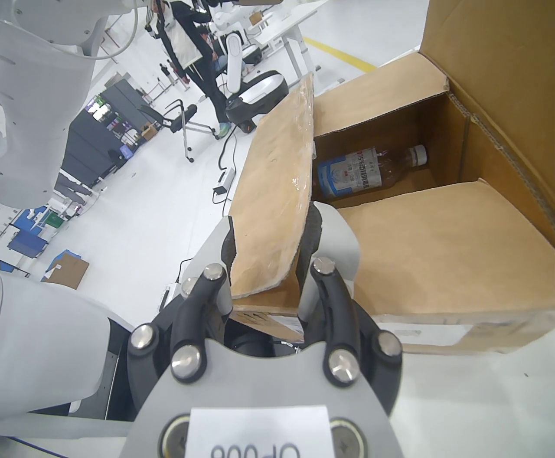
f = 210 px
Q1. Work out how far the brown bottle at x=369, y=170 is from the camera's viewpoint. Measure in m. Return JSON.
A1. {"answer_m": 0.309}

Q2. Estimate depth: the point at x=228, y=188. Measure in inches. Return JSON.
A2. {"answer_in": 69.3}

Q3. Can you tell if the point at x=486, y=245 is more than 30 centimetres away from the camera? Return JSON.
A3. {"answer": false}

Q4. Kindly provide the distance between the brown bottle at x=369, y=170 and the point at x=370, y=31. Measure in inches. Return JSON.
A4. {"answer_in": 120.6}

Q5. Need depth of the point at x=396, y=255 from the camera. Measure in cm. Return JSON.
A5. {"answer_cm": 14.0}

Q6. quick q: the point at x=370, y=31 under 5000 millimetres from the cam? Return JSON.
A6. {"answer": true}

